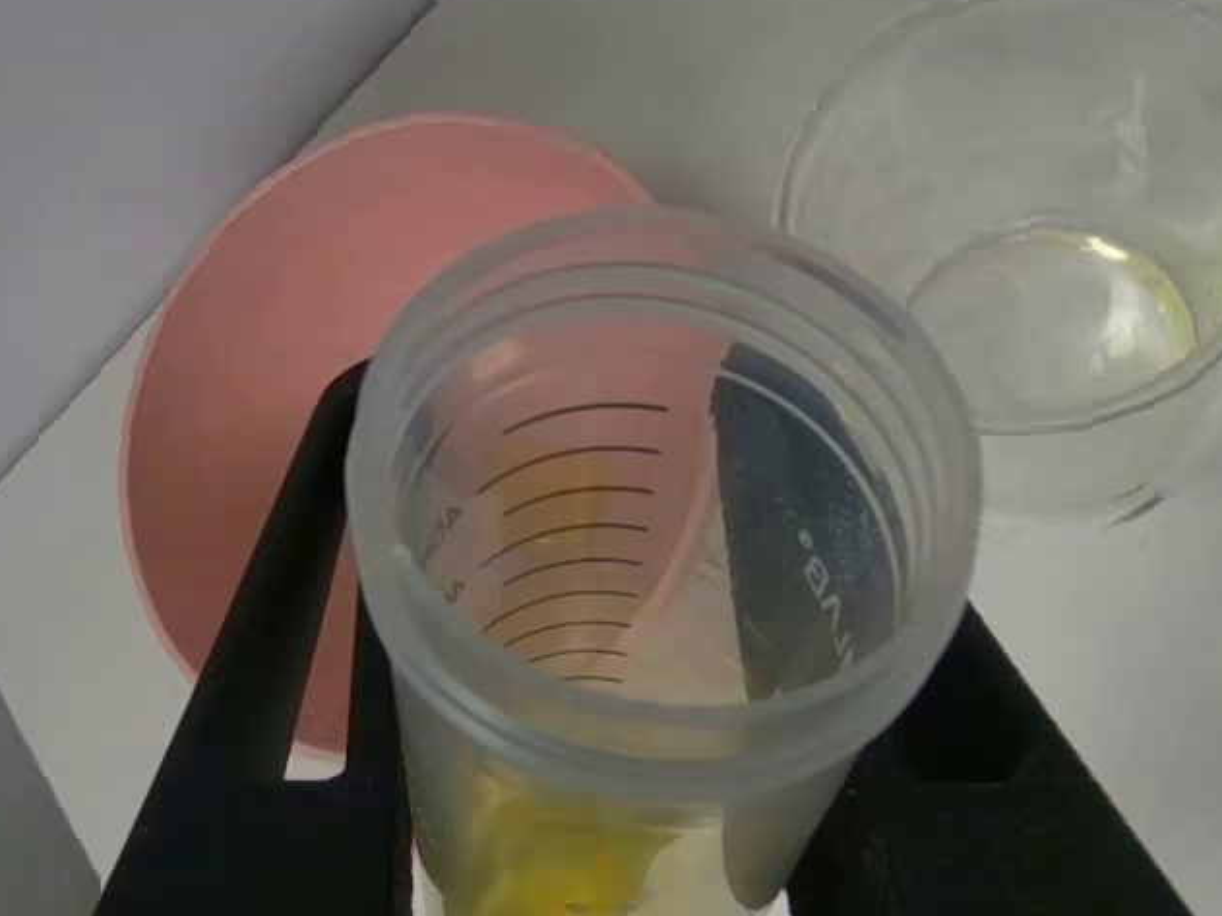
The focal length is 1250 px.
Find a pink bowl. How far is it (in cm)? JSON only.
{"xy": [425, 183], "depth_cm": 31.1}
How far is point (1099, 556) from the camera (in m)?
0.283
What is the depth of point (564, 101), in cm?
36.5
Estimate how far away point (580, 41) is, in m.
0.368
